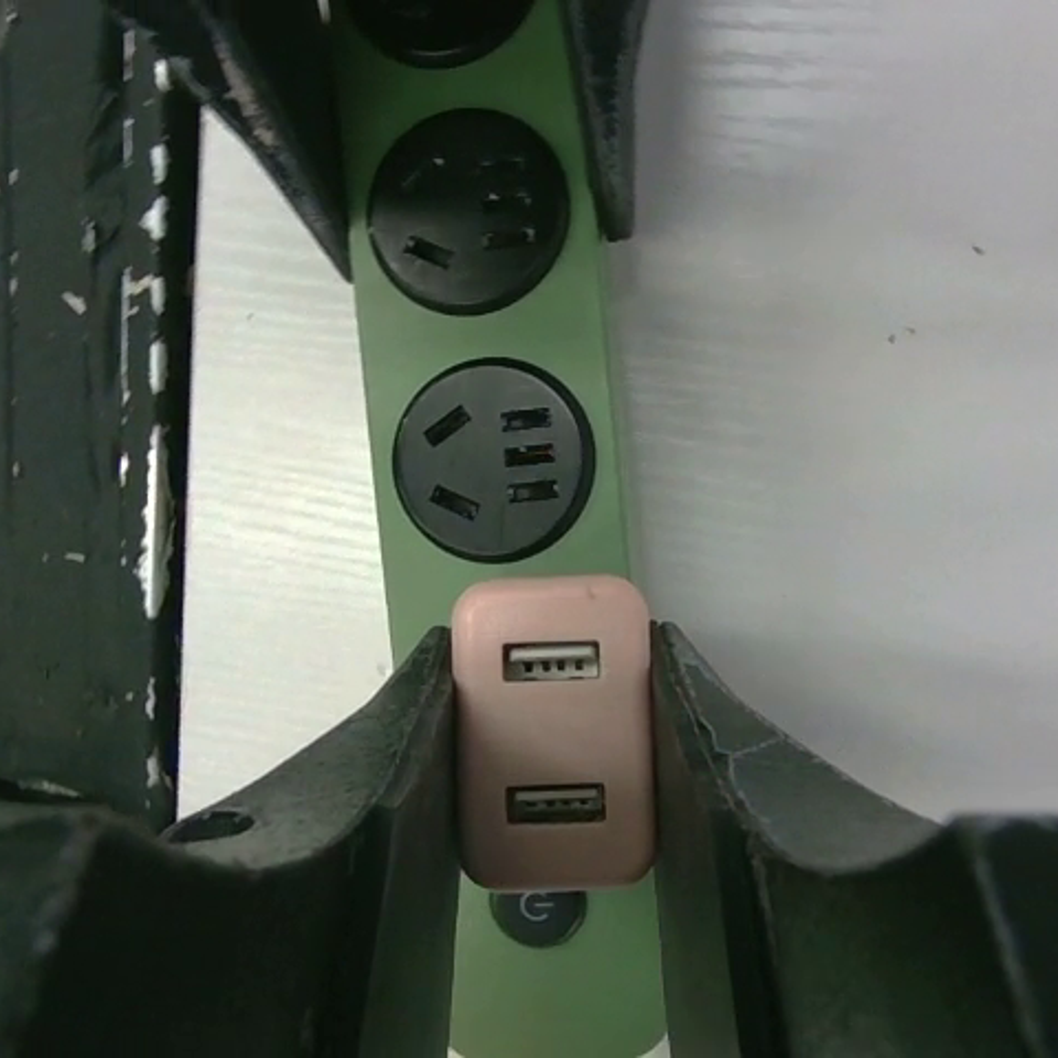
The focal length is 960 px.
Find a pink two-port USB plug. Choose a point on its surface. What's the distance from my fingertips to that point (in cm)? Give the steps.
Where the fingertips would meet: pixel (555, 639), depth ≈ 15.0 cm
Pink two-port USB plug: pixel (556, 730), depth ≈ 12.4 cm
Ahead = object depth − fingertip depth = 12.4 − 15.0 = -2.6 cm
Right of the fingertips ≈ 0.0 cm
Down from the fingertips ≈ 0.9 cm
Distance = √(ahead² + right² + down²) = √((-2.6)² + 0.0² + 0.9²) = 2.8 cm
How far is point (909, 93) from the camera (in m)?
0.194
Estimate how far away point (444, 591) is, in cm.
17.9
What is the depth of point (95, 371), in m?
0.228
